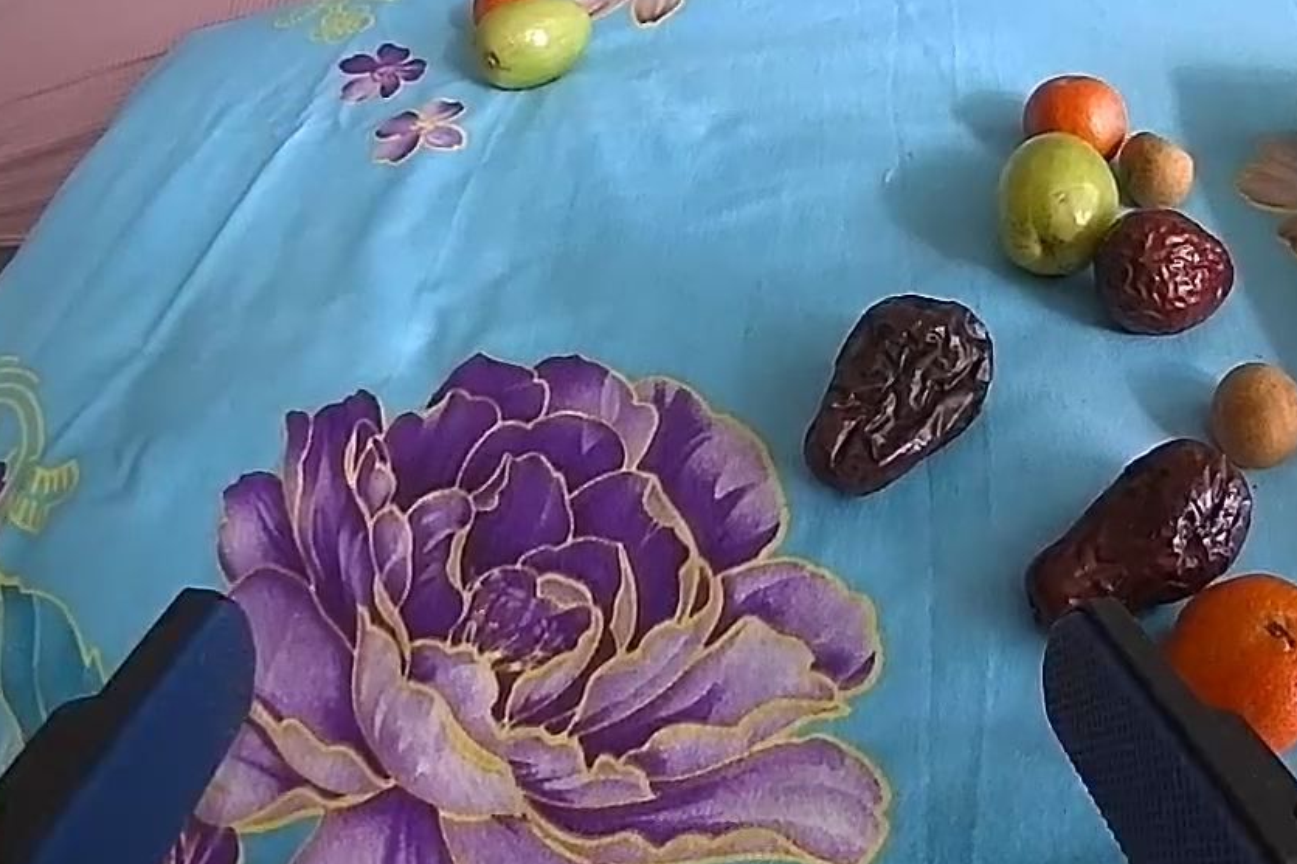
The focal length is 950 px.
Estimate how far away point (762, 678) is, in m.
0.197
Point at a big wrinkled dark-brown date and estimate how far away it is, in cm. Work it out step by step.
Pixel: (914, 371)
Endpoints: (834, 370), (969, 425)
Apparent span = √((969 − 834)² + (425 − 370)²) = 146 px
Real span ≈ 3.5 cm
Depth = focal length × real span / apparent span = 950 × 3.5 / 146 = 22.8 cm
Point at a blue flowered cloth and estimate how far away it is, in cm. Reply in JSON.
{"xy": [646, 853], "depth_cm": 17.2}
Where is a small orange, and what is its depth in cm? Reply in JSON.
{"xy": [1258, 650], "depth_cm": 15.1}
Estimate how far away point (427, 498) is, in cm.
24.3
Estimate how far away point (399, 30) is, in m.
0.441
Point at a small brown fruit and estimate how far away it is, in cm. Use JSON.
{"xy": [1258, 413], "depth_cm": 19.6}
